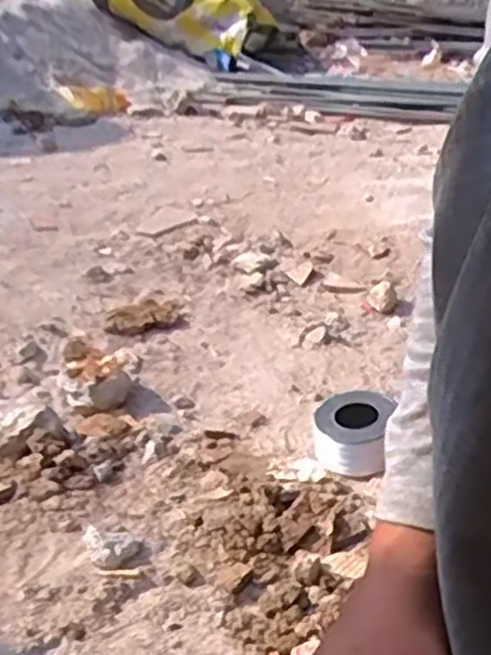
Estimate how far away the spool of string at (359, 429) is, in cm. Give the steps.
Endpoints: (354, 390), (354, 478)
Physical size ≈ 8.7 cm
Apparent size = 478 - 390 = 88 px
Focal length ≈ 740 px
Depth = focal length * physical size / apparent size = 740 * 8.7 / 88 = 73.2 cm
